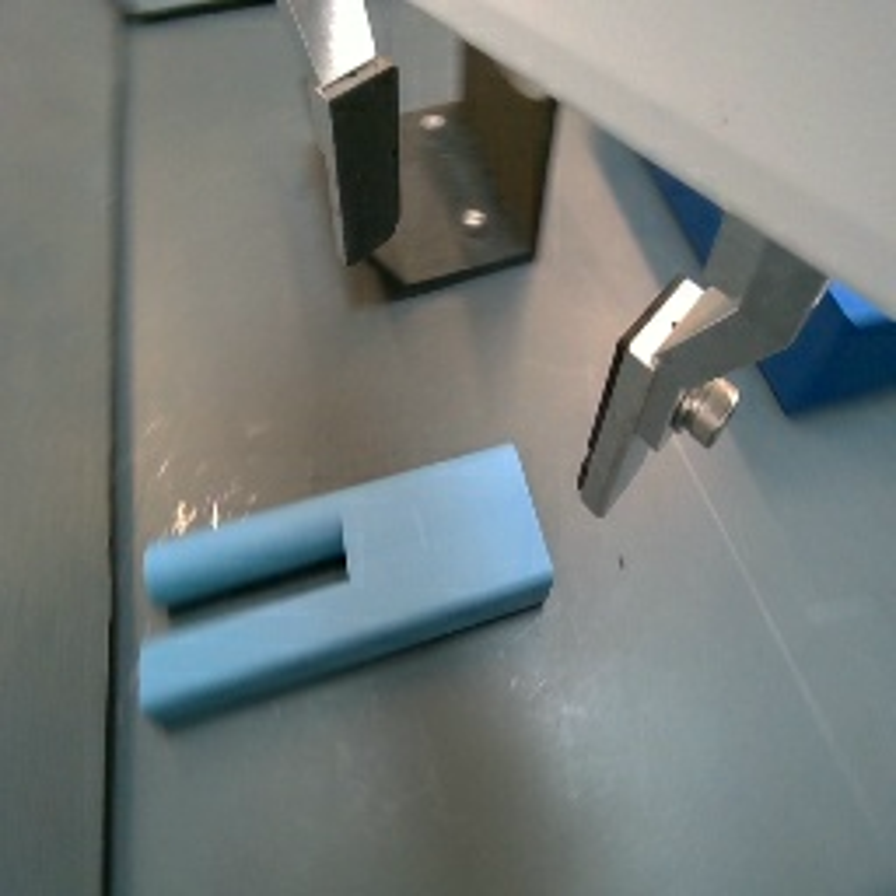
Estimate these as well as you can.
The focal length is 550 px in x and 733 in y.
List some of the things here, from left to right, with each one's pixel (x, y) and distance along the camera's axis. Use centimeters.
- blue plastic part: [453, 547]; 21.0 cm
- black metal bracket: [474, 169]; 33.3 cm
- blue plastic part: [848, 348]; 23.6 cm

